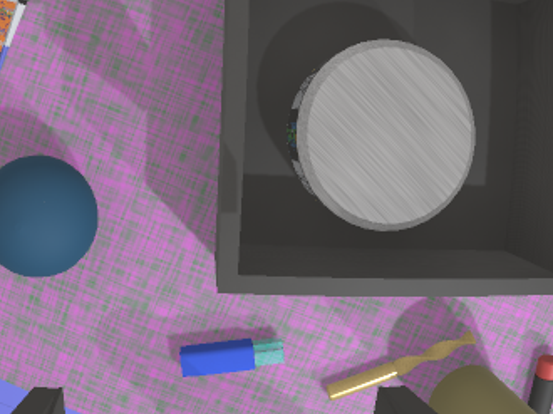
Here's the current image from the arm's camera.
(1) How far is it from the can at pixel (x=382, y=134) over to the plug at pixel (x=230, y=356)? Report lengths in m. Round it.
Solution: Roughly 0.13 meters in a straight line.
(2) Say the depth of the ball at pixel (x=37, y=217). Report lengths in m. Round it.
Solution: Somewhere near 0.21 meters.
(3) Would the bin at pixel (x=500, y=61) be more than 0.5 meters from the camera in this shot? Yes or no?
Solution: no
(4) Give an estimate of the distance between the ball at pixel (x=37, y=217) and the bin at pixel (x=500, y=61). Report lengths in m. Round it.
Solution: Estimated: 0.24 meters.
